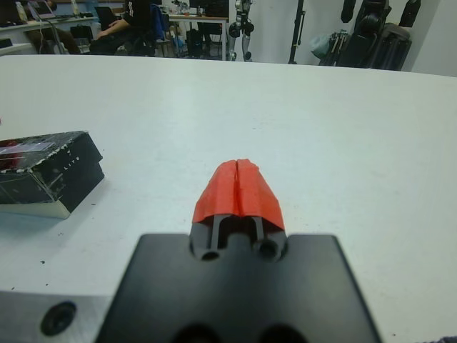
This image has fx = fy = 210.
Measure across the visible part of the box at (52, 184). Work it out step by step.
Actual size ≈ 5.8 cm
Edges: (52, 134), (52, 216)
Size in pixels = 216 - 134 = 82 px
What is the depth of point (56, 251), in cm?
12.1
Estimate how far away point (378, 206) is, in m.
0.155
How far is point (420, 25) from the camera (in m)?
1.633
